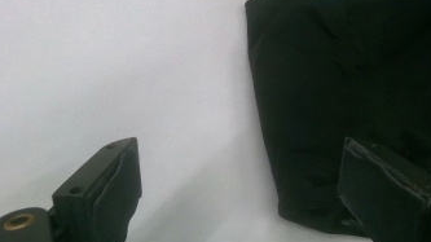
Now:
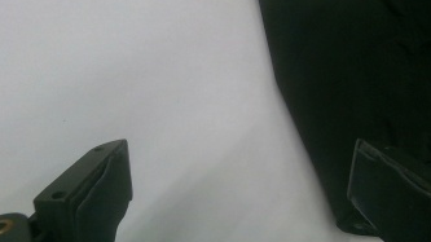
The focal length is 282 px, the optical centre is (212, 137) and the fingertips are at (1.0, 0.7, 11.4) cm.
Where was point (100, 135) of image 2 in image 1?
[105, 137]
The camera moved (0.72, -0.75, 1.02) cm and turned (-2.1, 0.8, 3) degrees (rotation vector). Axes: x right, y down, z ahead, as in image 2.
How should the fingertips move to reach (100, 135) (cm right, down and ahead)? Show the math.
Same point in image 1: (105, 137)
Lens distortion: small
With the camera's turn undone = (105, 137) rotated by (2.1, -0.8, -3) degrees = (100, 132)
Disparity in y = 132 − 135 = -3 px, too small to triangulate
Depth by eye ≈ 14.8 cm
Right of the camera = (x − centre x) × depth / focal length = (100 − 212) × 14.8 / 282 = -5.9 cm
Down from the camera = (y − centre y) × depth / focal length = (135 − 137) × 14.8 / 282 = -0.1 cm
From the fingertips = (right, down, depth) − fingertips = (-5.9, -0.1, 14.8) − (1.0, 0.7, 11.4) = (-6.9, -0.8, 3.4) cm
Would closing now pinch that exact spot? no
